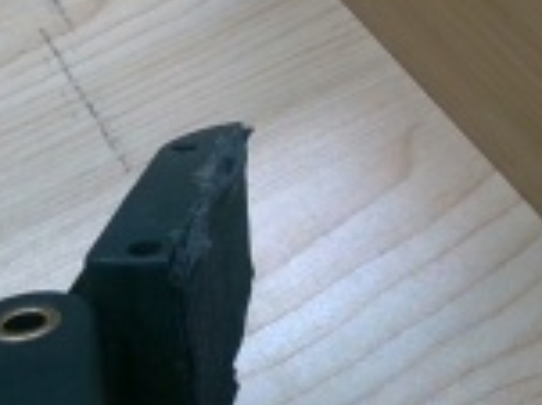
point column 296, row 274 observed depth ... 18.6 cm
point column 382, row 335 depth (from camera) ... 17.5 cm
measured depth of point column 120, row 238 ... 8.4 cm
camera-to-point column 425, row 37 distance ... 20.0 cm
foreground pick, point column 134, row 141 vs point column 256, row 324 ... Point column 256, row 324
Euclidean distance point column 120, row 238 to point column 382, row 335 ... 10.4 cm
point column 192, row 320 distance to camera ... 8.2 cm
